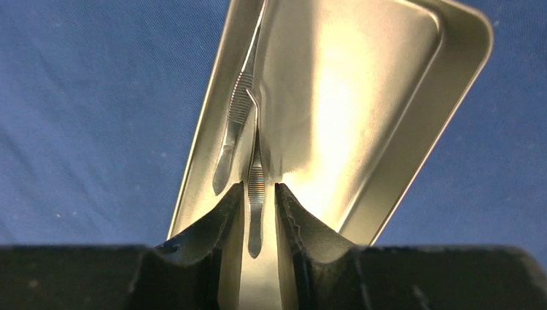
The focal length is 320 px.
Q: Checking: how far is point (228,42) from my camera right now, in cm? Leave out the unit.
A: 12
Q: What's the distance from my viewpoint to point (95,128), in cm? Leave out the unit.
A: 14
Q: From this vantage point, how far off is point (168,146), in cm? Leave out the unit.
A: 14
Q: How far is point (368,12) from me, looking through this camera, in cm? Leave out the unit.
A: 12
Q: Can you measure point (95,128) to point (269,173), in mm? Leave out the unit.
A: 81
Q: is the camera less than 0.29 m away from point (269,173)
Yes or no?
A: Yes.
